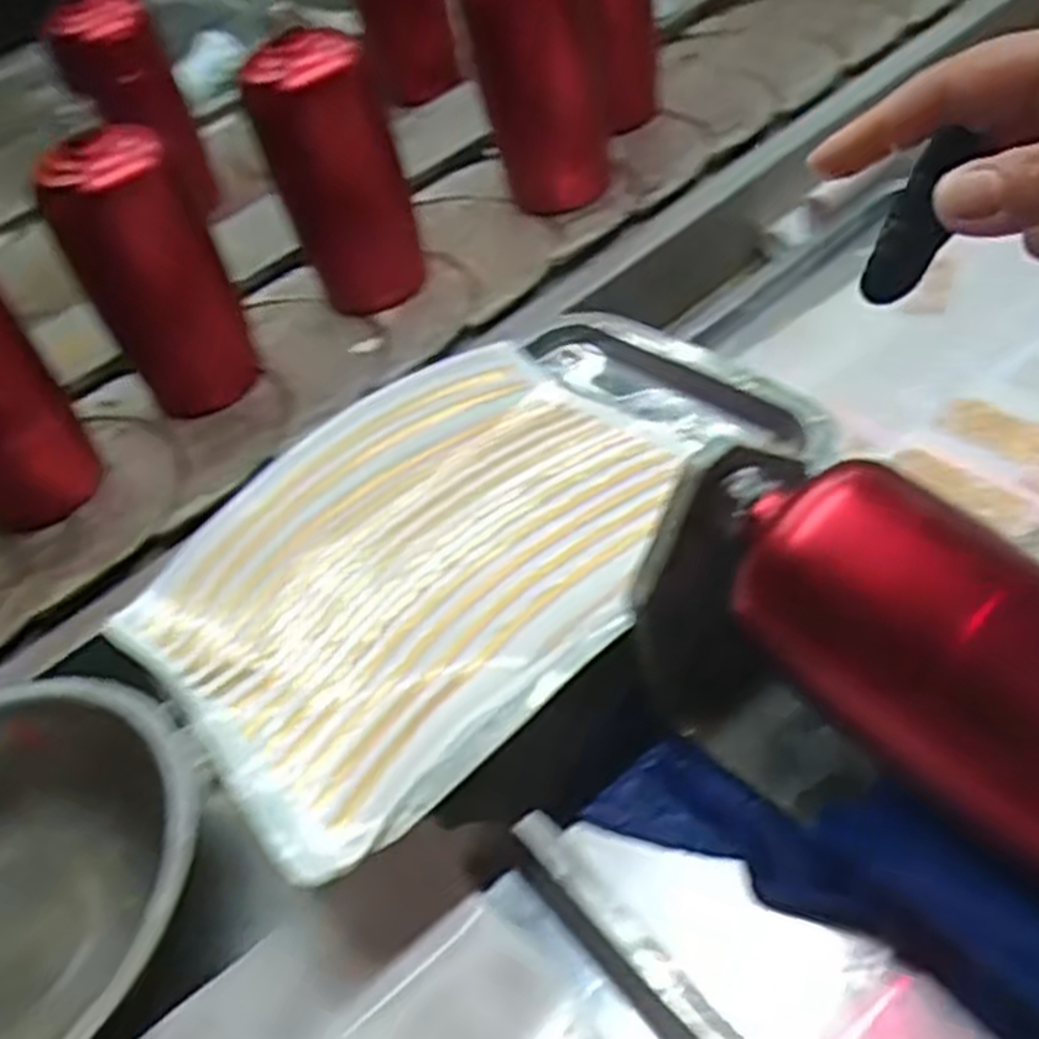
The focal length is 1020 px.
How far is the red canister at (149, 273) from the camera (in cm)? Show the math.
Edges: (80, 134), (231, 406)
Real size: about 18.6 cm
Apparent size = sqrt((231 - 80)^2 + (406 - 134)^2) = 311 px
Depth = focal length * real size / apparent size = 1020 * 18.6 / 311 = 61.0 cm
